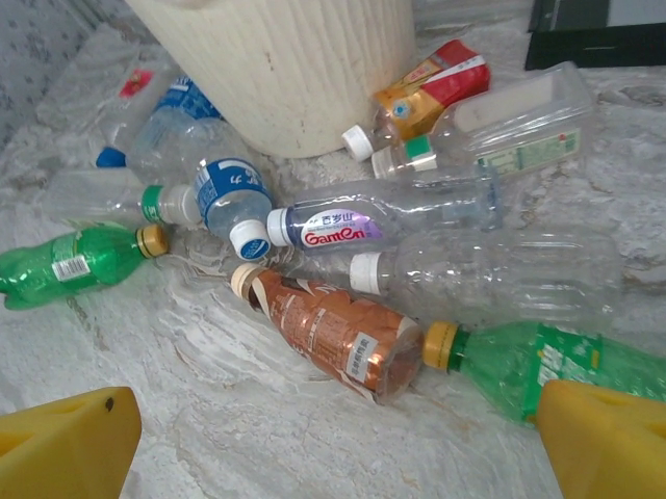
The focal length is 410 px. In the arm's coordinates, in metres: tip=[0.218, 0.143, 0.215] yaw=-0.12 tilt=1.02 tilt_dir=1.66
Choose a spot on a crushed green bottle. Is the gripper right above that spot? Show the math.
Crushed green bottle: at (542, 359)
Going straight down, the gripper lands at: (439, 459)
Gap right in the picture ~ 0.067 m
Gap up in the picture ~ 0.041 m
Picture right, in the arm's axes = (cos(yaw), sin(yaw)) = (cos(-0.12), sin(-0.12)) = (0.993, -0.120)
Picture up, in the arm's axes = (-sin(yaw), cos(yaw)) = (0.120, 0.993)
Move = gap right * picture right + gap up * picture up = 0.067 * (0.993, -0.120) + 0.041 * (0.120, 0.993) = (0.071, 0.033) m
New position = tip + move = (0.218, 0.143) + (0.071, 0.033) = (0.289, 0.176) m
Length of the move = sqrt(0.071**2 + 0.033**2) = 0.078 m
Lined up (within 0.02 m)? 0.078 >= 0.02, so no
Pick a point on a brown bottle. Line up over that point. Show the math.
Brown bottle: at (333, 333)
Going straight down, the gripper lands at: (439, 459)
Gap right in the picture ~ -0.047 m
Gap up in the picture ~ 0.068 m
Picture right, in the arm's axes = (cos(yaw), sin(yaw)) = (cos(-0.12), sin(-0.12)) = (0.993, -0.120)
Picture up, in the arm's axes = (-sin(yaw), cos(yaw)) = (0.120, 0.993)
Move = gap right * picture right + gap up * picture up = -0.047 * (0.993, -0.120) + 0.068 * (0.120, 0.993) = (-0.039, 0.073) m
New position = tip + move = (0.218, 0.143) + (-0.039, 0.073) = (0.179, 0.216) m
Length of the move = sqrt((-0.039)**2 + 0.073**2) = 0.083 m
Lined up already (within 0.02 m)? 0.083 >= 0.02, so no
